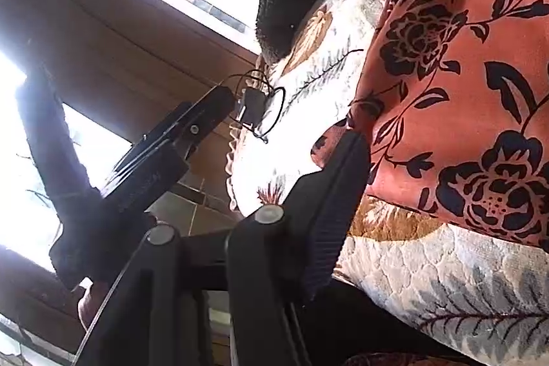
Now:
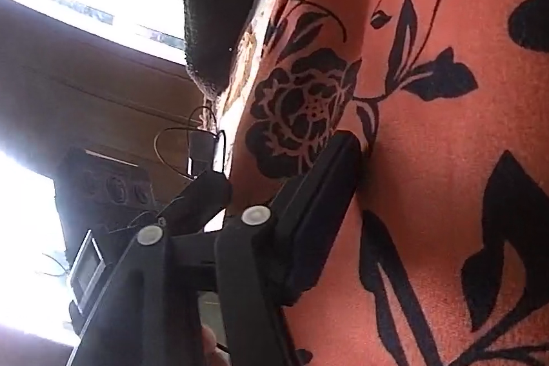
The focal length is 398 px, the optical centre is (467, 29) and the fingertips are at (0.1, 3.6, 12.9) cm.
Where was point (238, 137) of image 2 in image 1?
[372, 52]
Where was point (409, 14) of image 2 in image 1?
out of view
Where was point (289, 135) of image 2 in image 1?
[411, 50]
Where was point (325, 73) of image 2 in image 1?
[438, 18]
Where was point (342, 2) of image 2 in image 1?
out of view
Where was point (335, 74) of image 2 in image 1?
[444, 19]
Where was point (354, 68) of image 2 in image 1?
[460, 15]
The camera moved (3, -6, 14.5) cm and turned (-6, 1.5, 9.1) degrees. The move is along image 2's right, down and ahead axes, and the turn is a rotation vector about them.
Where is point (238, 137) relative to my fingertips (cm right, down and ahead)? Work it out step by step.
Same point in image 1: (372, 52)
Lens distortion: too large to triangulate
Depth ≈ 17.3 cm
Right of the camera ≈ -11.7 cm
Down from the camera ≈ 5.5 cm
Offset = (right, down, depth) - fingertips = (-11.7, 5.5, 17.3) - (0.1, 3.6, 12.9) = (-11.8, 1.9, 4.4) cm
Would closing now pinch that exact spot? no
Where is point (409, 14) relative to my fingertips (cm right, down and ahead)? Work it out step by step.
Same point in image 1: out of view, so can't triangulate
Depth ≈ 12.7 cm
Right of the camera = (x - centre x) × depth / focal length = (409 - 467) × 12.7 / 398 = -1.9 cm
Down from the camera = (y - centre y) × depth / focal length = (14 - 29) × 12.7 / 398 = -0.5 cm
Offset = (right, down, depth) - fingertips = (-1.9, -0.5, 12.7) - (0.1, 3.6, 12.9) = (-2.0, -4.1, -0.2) cm
Would closing now pinch that exact spot? no
